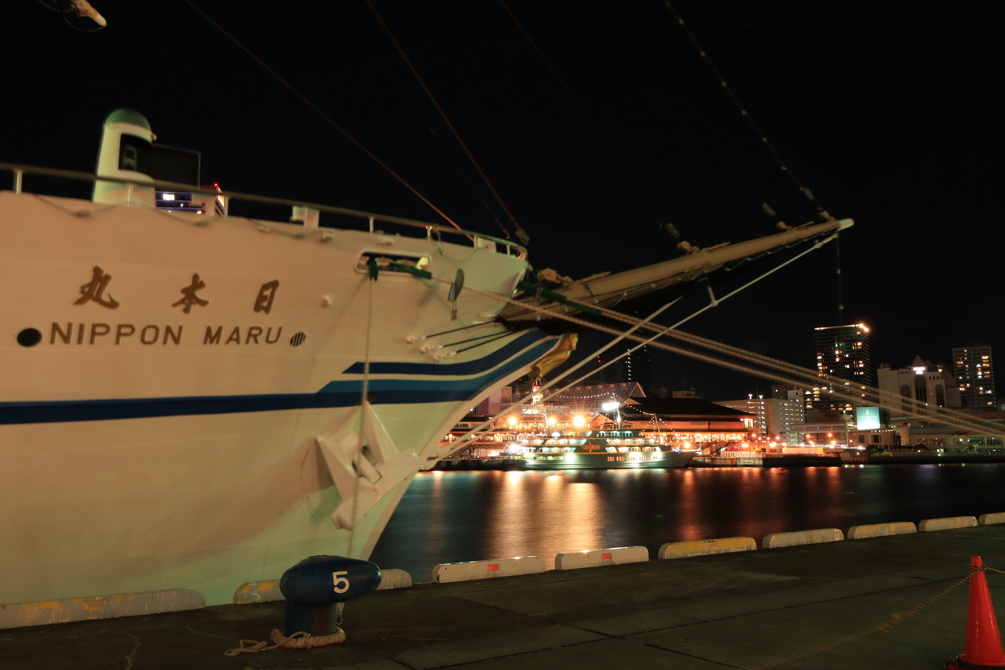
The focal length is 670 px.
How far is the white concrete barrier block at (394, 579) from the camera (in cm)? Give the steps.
Opposite edges: (377, 587), (412, 585)
Physical size: about 39.9 cm
Apparent size = sqrt((412 - 377)^2 + (587 - 585)^2) = 35 px
Distance from the camera = focal length * physical size / apparent size = 670 * 39.9 / 35 = 763.8 cm
